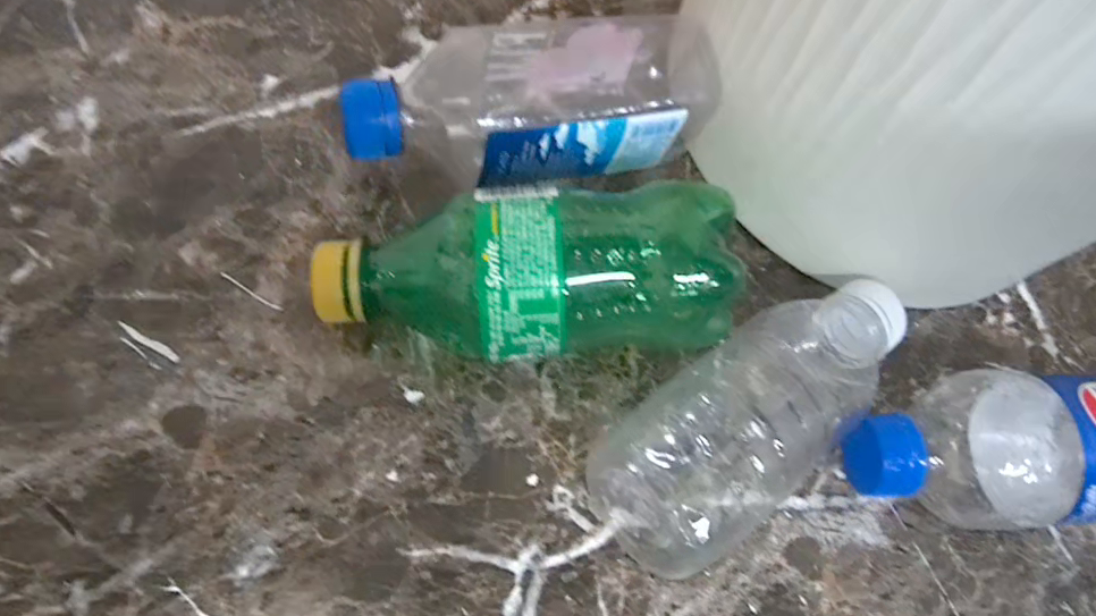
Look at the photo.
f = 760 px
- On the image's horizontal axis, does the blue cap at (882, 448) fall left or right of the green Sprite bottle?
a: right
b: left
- a: right
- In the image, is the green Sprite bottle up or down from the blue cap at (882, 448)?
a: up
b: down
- a: up
